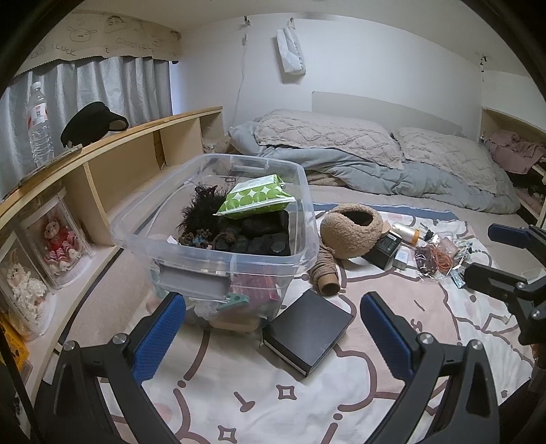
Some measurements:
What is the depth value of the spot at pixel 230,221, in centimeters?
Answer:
40 cm.
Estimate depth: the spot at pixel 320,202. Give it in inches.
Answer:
29 in.
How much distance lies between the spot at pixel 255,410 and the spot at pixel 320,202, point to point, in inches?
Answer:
26 in.
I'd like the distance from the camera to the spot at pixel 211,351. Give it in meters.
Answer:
0.29 m.
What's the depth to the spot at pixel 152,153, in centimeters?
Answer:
91 cm.
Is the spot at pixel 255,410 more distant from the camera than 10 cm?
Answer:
Yes.
